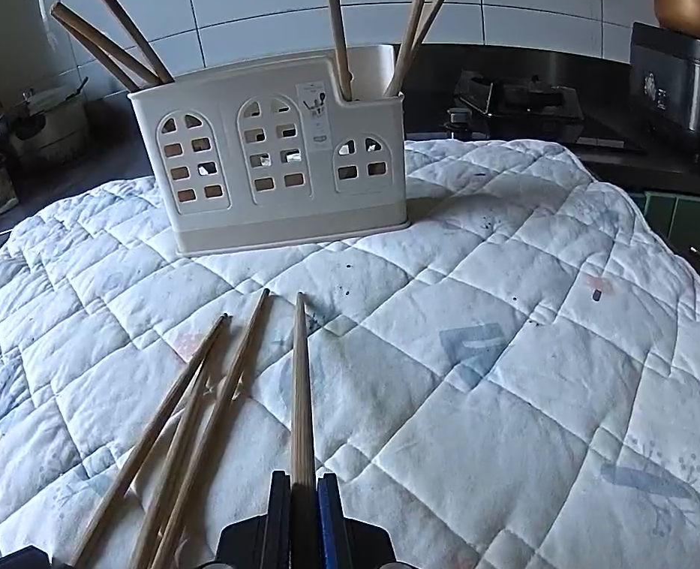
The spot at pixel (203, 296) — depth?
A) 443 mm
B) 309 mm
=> B) 309 mm
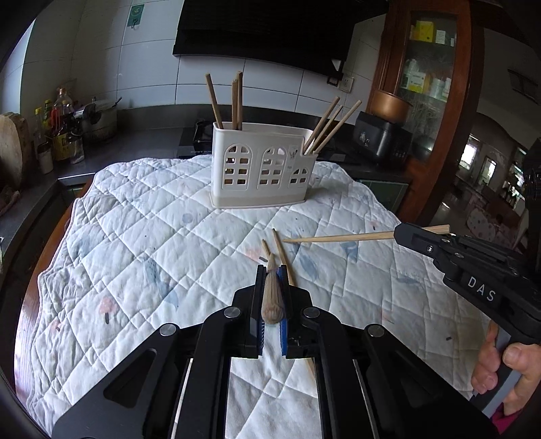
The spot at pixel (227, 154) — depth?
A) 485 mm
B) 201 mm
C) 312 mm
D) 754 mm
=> C) 312 mm
